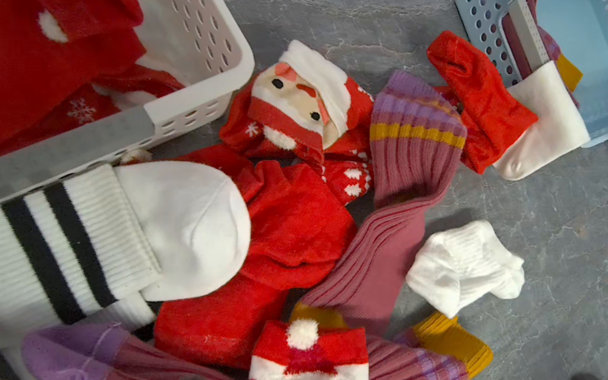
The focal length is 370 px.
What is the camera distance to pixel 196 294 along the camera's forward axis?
24.4 centimetres

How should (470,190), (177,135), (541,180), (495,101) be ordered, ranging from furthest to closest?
1. (541,180)
2. (470,190)
3. (495,101)
4. (177,135)

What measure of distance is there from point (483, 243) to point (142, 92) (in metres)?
0.288

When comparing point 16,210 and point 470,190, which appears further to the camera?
point 470,190

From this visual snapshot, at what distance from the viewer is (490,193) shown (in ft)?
1.154

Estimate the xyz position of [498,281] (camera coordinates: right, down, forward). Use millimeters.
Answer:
(171, 76, 298)

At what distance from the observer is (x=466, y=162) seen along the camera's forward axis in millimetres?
329

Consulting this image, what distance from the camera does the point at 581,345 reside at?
0.343 metres

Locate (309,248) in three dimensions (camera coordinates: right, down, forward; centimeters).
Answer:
(0.6, 3.8, 25.9)

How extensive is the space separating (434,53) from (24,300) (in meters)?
0.323

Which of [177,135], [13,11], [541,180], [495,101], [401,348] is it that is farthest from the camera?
[541,180]

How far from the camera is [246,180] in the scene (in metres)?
0.249

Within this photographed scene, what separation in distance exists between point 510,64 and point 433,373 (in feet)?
0.919

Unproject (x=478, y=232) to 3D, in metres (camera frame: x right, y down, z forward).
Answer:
(0.159, 0.036, 0.312)

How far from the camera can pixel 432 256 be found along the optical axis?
293mm

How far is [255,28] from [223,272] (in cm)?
19.2

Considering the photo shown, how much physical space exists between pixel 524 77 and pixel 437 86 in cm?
8.5

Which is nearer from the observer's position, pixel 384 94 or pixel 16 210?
pixel 16 210

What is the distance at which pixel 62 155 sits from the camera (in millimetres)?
192

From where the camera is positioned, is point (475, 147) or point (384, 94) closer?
point (384, 94)

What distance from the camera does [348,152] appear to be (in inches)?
12.14

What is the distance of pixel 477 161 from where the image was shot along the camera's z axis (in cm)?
31.1

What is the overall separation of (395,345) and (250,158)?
6.58 inches
